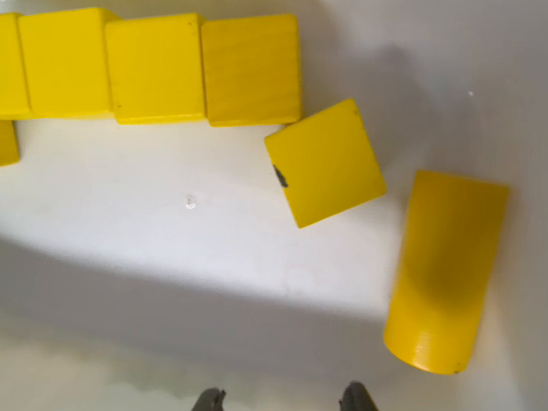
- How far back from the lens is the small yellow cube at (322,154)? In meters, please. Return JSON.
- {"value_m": 0.121}
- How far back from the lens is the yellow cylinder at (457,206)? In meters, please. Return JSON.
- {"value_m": 0.122}
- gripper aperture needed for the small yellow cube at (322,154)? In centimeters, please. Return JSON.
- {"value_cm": 3.1}
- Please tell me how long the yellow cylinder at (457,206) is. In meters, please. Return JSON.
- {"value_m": 0.062}
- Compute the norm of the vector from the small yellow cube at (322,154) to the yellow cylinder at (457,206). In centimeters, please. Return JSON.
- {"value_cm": 4.6}
